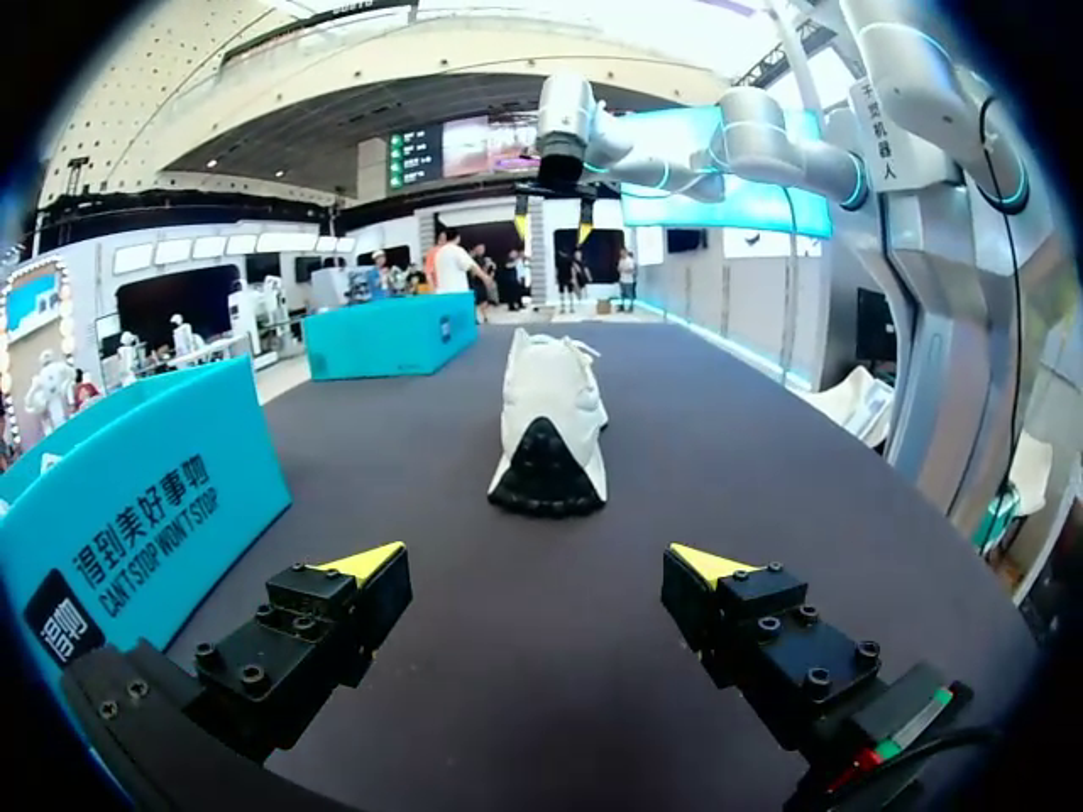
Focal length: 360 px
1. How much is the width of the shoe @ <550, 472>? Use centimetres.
Maybe 7.1 centimetres.
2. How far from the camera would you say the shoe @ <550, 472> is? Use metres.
Its depth is about 0.244 metres.
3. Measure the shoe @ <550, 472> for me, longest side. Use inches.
Best guess, 5.1 inches.
